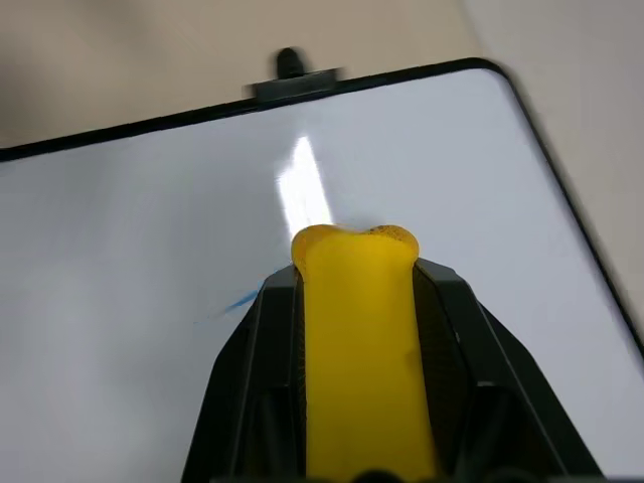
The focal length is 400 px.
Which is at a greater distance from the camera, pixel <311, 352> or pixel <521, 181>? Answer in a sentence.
Pixel <521, 181> is deeper.
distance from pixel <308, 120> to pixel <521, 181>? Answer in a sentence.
I'd say 0.076 metres.
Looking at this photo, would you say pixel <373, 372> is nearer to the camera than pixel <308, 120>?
yep
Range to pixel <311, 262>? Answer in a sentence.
It's roughly 0.093 metres from the lens.
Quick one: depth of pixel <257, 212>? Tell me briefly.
Maybe 0.128 metres.
